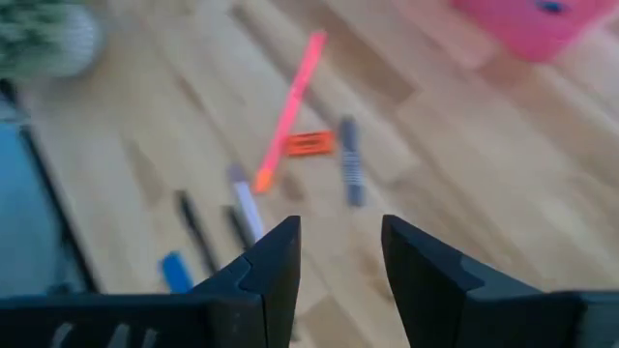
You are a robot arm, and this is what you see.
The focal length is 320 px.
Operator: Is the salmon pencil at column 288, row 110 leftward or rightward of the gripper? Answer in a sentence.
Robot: Relative to the end effector, the salmon pencil at column 288, row 110 falls on the left.
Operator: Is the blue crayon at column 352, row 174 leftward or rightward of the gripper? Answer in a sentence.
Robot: Relative to the end effector, the blue crayon at column 352, row 174 falls on the right.
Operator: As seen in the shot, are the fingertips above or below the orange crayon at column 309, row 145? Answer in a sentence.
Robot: In the shot, the fingertips are below the orange crayon at column 309, row 145.
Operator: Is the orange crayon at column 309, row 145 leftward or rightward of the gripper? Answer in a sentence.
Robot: Relative to the end effector, the orange crayon at column 309, row 145 falls on the left.
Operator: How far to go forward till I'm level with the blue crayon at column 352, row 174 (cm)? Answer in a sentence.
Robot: The approach depth from the fingertips to the blue crayon at column 352, row 174 is about 18.2 cm.
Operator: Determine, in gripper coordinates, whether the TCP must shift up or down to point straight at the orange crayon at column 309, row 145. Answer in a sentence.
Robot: In gripper coordinates, pointing straight at the orange crayon at column 309, row 145 requires the gripper to move down.
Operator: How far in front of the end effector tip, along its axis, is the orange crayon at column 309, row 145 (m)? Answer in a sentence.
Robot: The axial distance from the jaws to the orange crayon at column 309, row 145 is 0.204 m.
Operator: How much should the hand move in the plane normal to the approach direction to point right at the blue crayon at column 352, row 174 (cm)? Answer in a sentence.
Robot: The in-plane displacement from the gripper axis to the blue crayon at column 352, row 174 amounts to 2.4 cm to the right and 4.9 cm down.
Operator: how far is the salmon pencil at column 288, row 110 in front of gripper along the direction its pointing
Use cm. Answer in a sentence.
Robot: Projected onto the approach axis, the distance from the fingertips to the salmon pencil at column 288, row 110 comes to 23.3 cm.
